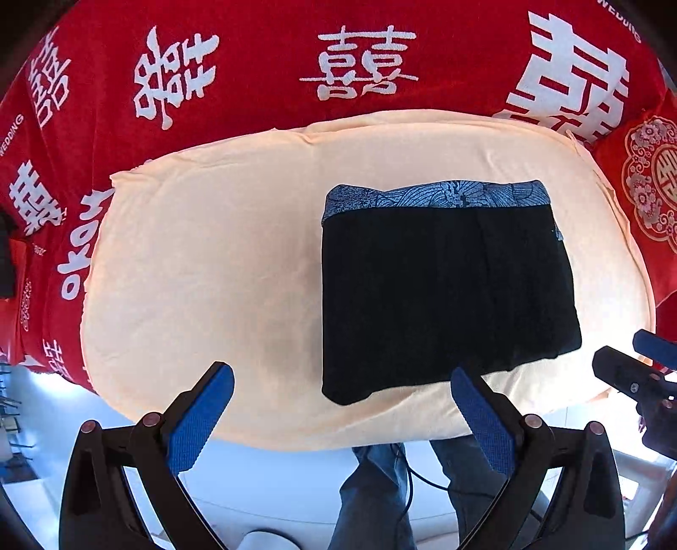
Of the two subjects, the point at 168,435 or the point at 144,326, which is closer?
the point at 168,435

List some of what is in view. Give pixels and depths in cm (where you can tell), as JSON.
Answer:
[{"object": "black pants", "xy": [444, 292]}, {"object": "cream towel", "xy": [203, 262], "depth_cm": 37.9}, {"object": "blue patterned waistband", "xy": [436, 195], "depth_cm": 24.7}]

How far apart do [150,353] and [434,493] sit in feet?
3.111

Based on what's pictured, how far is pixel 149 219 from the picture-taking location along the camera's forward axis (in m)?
0.418

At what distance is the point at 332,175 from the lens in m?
0.383

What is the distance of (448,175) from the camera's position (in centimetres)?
35.9

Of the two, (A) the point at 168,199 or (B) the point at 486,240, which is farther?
(A) the point at 168,199

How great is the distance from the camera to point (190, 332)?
14.10 inches

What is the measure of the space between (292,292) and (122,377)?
38.5 centimetres

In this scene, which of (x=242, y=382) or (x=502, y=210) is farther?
(x=242, y=382)

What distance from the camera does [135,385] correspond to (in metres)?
0.343

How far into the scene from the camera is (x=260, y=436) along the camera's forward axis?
305mm

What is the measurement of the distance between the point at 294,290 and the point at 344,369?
15.0 centimetres

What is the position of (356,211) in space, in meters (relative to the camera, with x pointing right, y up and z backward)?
(0.018, 0.076, -0.259)

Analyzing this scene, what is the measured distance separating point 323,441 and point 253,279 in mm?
246

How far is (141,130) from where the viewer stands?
375mm

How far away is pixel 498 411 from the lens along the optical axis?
7.3 centimetres

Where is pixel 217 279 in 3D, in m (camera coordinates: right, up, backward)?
(-0.186, 0.012, -0.370)
